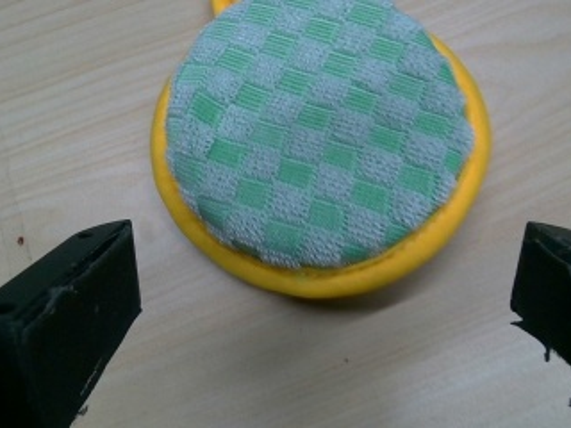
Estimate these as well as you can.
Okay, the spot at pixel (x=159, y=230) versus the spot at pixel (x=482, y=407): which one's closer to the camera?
Of the spot at pixel (x=159, y=230) and the spot at pixel (x=482, y=407), the one in front from the camera's view is the spot at pixel (x=482, y=407).
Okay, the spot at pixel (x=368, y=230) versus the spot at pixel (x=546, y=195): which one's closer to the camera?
Of the spot at pixel (x=368, y=230) and the spot at pixel (x=546, y=195), the one in front from the camera's view is the spot at pixel (x=368, y=230).
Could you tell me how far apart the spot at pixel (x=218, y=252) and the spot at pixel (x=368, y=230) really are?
In the real scene, the spot at pixel (x=218, y=252) and the spot at pixel (x=368, y=230) are separated by 5.3 centimetres, point to point.
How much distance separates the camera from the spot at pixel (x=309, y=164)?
In camera coordinates, the spot at pixel (x=309, y=164) has a depth of 12.8 centimetres.
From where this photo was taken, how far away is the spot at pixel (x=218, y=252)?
The spot at pixel (x=218, y=252) lies at roughly 13.9 centimetres from the camera.
